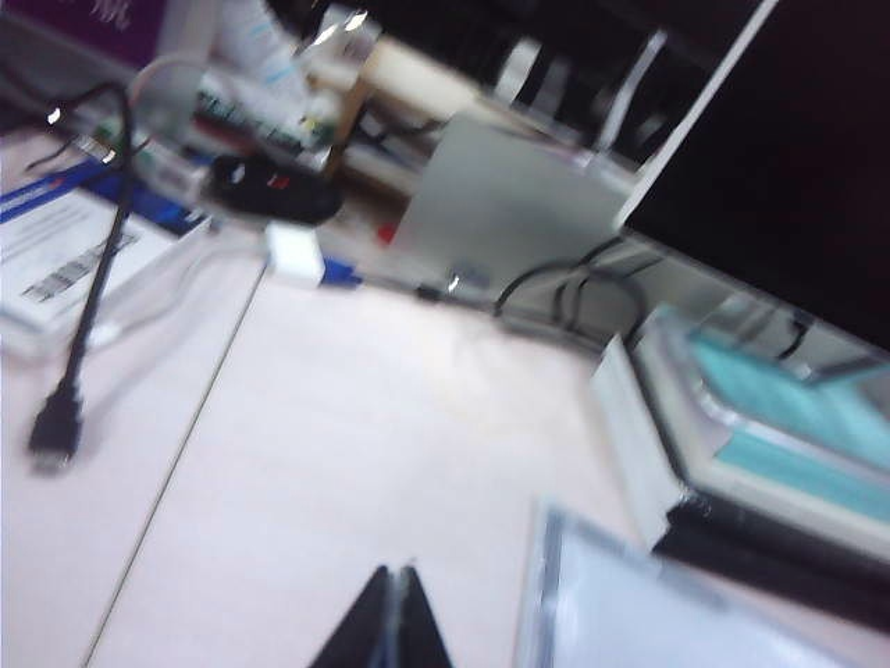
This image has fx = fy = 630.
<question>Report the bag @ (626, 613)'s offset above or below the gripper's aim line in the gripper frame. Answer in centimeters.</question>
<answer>down: 26.4 centimeters</answer>
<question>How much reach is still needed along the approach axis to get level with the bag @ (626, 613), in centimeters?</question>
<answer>about 19.9 centimeters</answer>
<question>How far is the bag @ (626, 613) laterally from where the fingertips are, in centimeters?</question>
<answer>right: 11.3 centimeters</answer>
